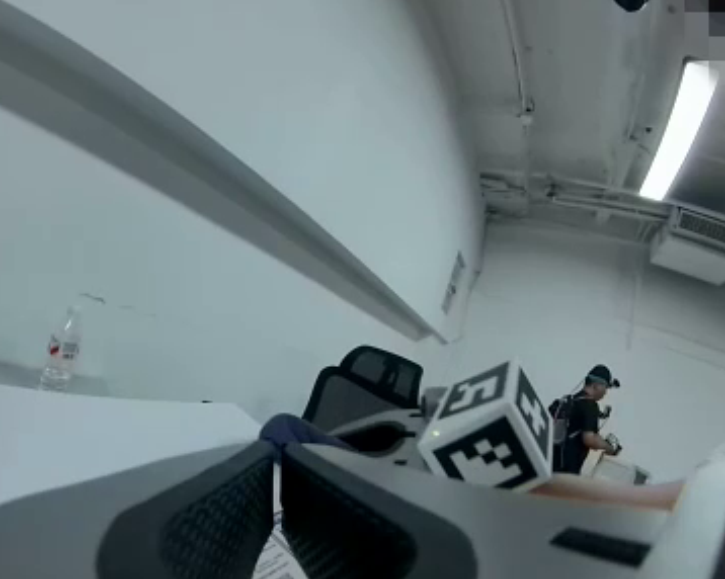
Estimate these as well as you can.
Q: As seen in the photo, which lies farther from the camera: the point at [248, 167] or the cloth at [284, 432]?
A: point at [248, 167]
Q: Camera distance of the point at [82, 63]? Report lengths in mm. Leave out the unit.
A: 379
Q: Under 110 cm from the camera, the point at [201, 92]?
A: yes
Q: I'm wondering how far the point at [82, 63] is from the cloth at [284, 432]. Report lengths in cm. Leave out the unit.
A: 80.2
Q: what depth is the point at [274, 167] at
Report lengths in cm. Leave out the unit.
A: 84.2
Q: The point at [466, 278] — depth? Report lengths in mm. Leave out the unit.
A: 3121
